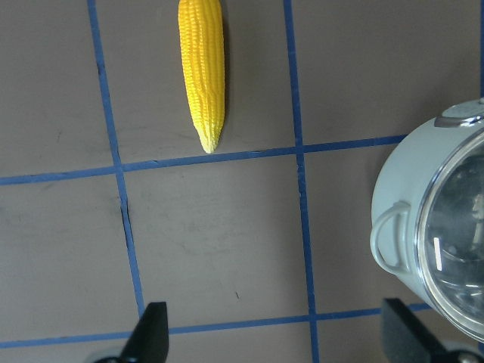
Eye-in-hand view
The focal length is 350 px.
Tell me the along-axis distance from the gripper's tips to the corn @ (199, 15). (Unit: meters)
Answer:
0.251 m forward.
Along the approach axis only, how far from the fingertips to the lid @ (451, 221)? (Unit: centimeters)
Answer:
Approx. 26.7 cm.
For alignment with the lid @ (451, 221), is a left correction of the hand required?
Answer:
No
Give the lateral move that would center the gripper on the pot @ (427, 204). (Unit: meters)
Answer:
My estimate is 0.159 m to the right.
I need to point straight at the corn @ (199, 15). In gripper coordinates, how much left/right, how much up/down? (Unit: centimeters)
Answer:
You'd move 6.2 cm to the left and 21.8 cm up.
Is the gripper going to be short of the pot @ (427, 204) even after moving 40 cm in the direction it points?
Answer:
No
